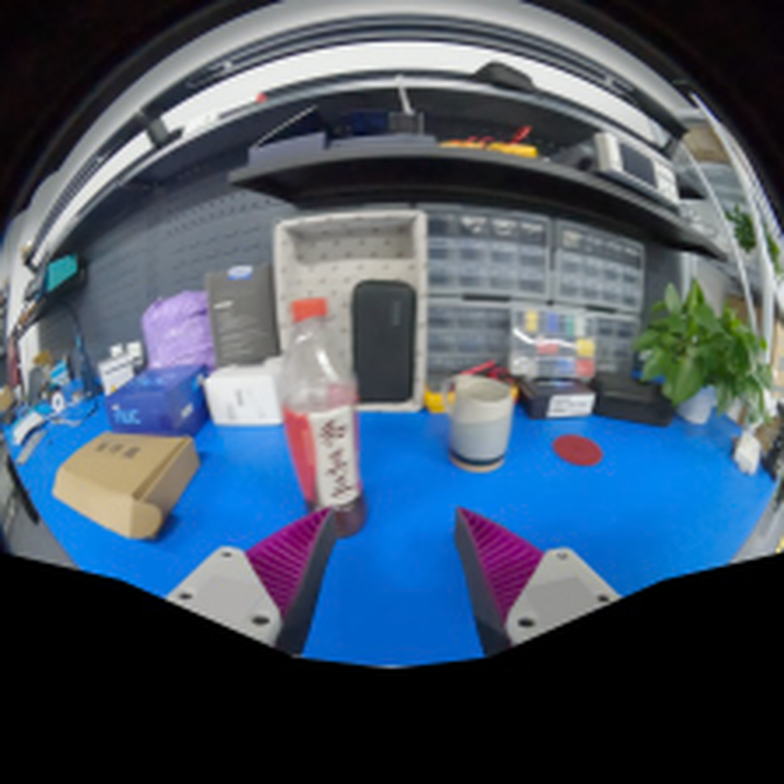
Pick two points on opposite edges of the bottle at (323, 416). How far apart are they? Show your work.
True size ~ 6.6 cm
Edges: (286, 420), (356, 414)
Size in the image = sqrt((356 - 286)**2 + (420 - 414)**2) = 70 px
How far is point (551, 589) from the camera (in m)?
0.067
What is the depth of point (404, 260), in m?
0.553
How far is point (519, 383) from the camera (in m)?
0.646
